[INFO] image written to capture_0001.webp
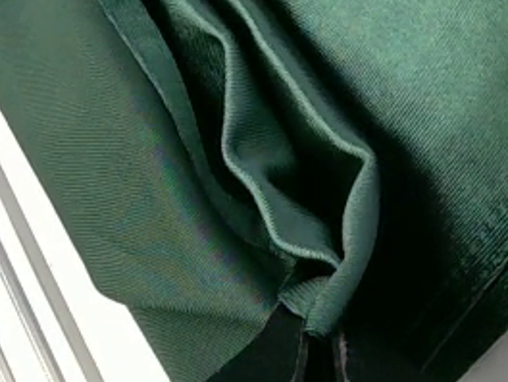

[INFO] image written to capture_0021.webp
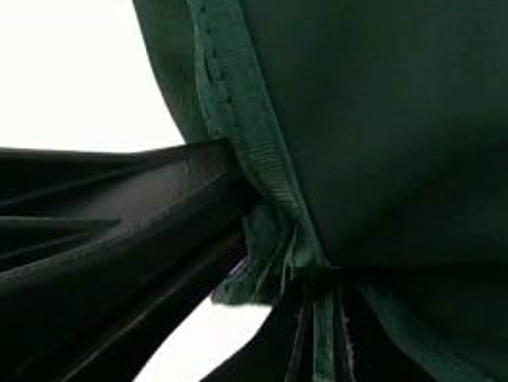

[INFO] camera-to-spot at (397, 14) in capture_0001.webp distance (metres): 0.133
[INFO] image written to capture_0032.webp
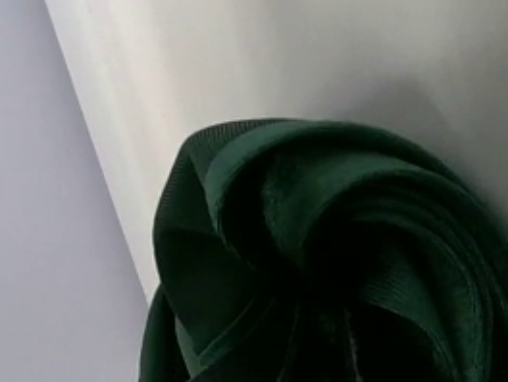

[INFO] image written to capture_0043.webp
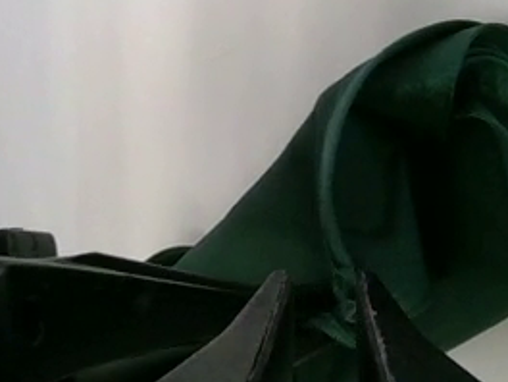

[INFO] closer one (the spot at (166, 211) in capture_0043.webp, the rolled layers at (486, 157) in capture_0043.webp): rolled layers at (486, 157) in capture_0043.webp
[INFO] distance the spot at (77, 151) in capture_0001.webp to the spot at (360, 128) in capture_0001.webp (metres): 0.079
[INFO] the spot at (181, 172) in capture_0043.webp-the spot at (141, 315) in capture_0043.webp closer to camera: spot at (141, 315) in capture_0043.webp
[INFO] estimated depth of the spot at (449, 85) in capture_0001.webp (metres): 0.126
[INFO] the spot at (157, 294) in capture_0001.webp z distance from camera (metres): 0.173
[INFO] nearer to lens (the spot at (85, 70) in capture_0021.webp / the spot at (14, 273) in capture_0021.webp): spot at (14, 273) in capture_0021.webp
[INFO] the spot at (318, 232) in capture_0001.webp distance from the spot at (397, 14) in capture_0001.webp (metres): 0.041
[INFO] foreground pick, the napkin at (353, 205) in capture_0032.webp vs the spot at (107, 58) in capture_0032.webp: napkin at (353, 205) in capture_0032.webp
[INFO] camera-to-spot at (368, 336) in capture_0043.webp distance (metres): 0.112
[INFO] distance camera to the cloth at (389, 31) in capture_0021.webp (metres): 0.121
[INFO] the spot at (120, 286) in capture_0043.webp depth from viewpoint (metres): 0.153
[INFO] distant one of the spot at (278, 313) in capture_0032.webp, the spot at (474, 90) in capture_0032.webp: spot at (278, 313) in capture_0032.webp
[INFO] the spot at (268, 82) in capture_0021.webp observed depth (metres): 0.127
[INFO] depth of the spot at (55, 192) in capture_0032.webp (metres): 0.643
